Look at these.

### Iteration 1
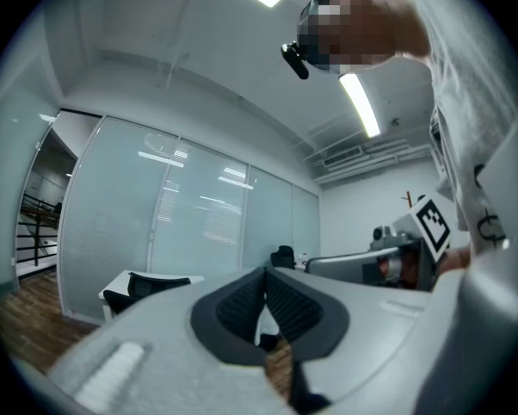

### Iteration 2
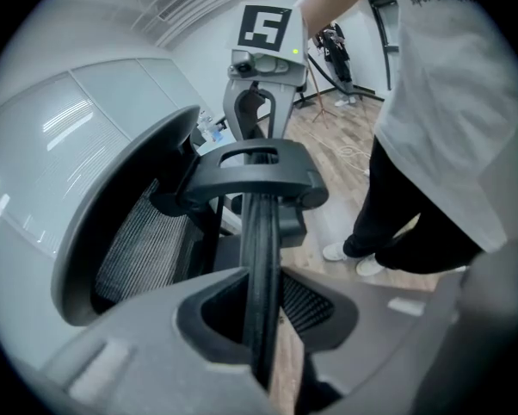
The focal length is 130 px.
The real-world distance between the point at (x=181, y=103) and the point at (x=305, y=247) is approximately 290 centimetres.
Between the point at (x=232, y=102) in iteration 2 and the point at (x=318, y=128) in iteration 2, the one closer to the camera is the point at (x=232, y=102) in iteration 2.
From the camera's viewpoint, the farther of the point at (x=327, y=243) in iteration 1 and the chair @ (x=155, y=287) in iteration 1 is the point at (x=327, y=243) in iteration 1.
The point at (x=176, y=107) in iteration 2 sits 161 centimetres from the camera.
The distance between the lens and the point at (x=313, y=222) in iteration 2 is 111 centimetres.
